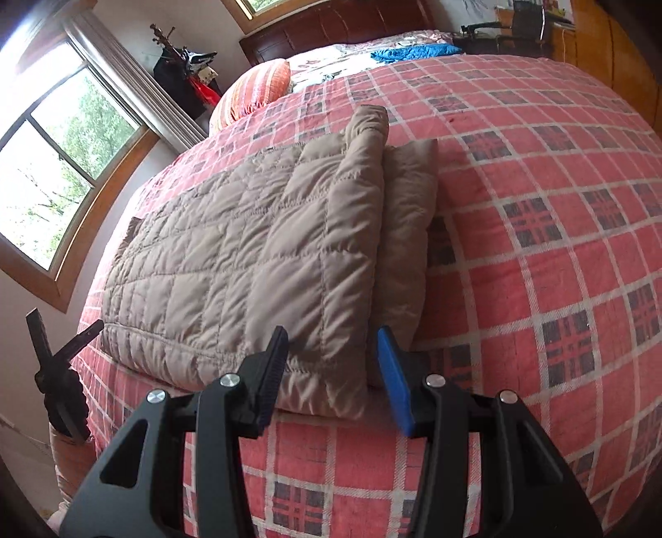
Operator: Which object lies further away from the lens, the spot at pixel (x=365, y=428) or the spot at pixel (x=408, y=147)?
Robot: spot at pixel (x=408, y=147)
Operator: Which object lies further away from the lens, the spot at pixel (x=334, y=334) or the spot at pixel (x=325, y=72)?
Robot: spot at pixel (x=325, y=72)
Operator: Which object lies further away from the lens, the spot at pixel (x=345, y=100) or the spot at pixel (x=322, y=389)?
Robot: spot at pixel (x=345, y=100)
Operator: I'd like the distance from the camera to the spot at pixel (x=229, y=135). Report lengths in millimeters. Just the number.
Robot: 448
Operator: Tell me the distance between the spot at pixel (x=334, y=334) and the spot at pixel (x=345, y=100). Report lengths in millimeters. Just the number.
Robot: 346
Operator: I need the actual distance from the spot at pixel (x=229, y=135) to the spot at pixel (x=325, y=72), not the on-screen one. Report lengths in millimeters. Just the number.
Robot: 1411
